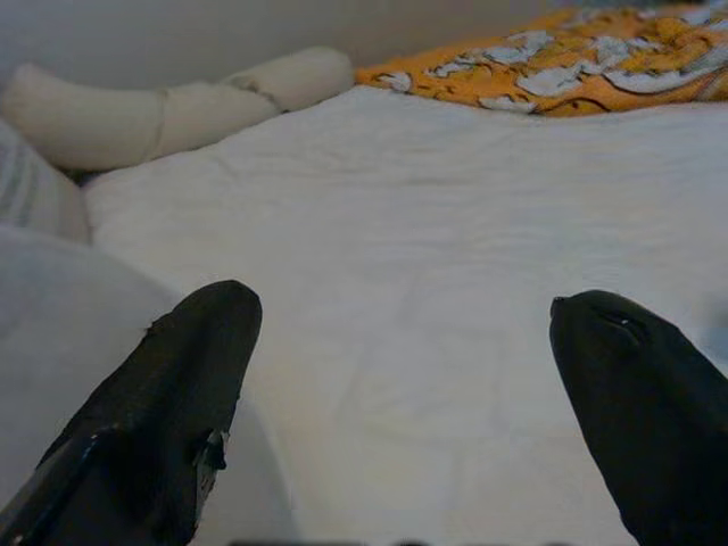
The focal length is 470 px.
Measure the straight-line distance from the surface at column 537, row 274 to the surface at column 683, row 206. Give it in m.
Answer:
0.206 metres.
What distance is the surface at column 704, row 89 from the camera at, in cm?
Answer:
70.1 centimetres.
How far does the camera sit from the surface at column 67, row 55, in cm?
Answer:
92.7 centimetres.
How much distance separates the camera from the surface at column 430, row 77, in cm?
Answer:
104.9 centimetres.
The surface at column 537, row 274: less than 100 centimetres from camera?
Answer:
Yes.
